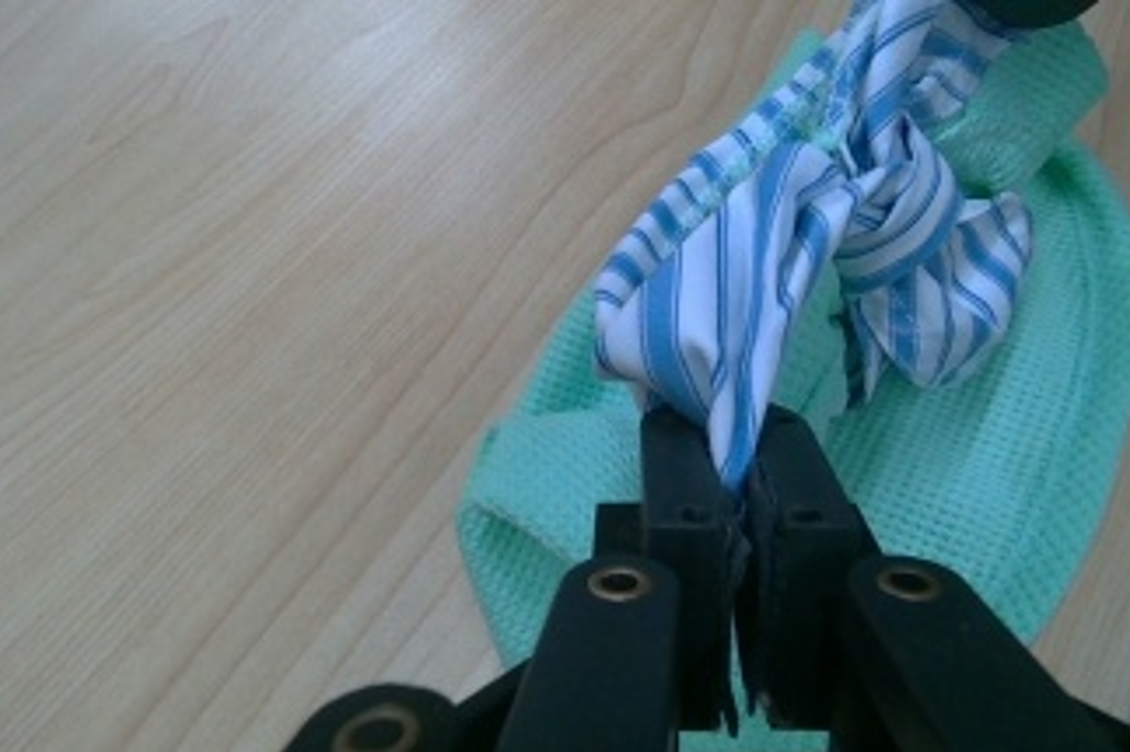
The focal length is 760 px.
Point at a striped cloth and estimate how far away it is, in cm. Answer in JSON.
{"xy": [823, 183], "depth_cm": 10.2}
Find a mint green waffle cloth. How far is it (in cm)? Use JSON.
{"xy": [974, 463], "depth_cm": 16.2}
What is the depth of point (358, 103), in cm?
23.3
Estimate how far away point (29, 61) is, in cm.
25.8
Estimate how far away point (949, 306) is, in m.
0.123
